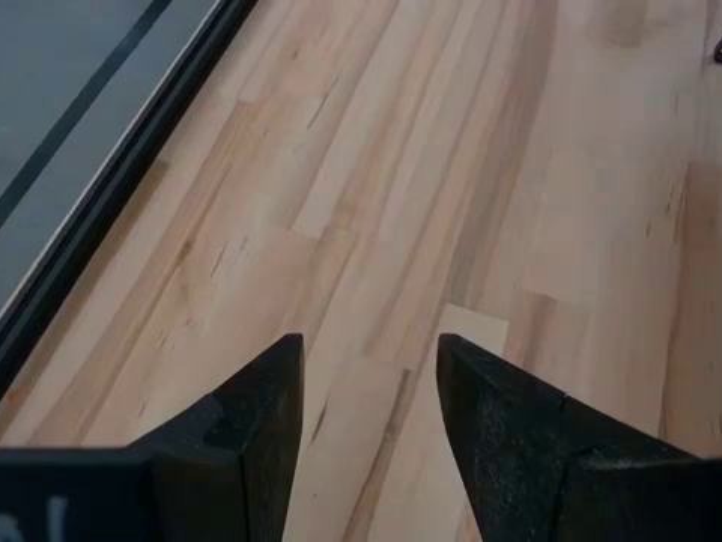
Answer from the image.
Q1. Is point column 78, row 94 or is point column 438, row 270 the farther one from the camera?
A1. Point column 78, row 94.

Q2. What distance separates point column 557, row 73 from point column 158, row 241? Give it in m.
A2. About 0.344 m.

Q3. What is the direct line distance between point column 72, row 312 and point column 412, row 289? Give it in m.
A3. About 0.238 m.

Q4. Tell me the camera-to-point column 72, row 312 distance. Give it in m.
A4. About 0.331 m.

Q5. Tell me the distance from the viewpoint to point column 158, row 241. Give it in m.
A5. About 0.353 m.

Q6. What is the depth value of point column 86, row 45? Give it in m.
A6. About 1.698 m.

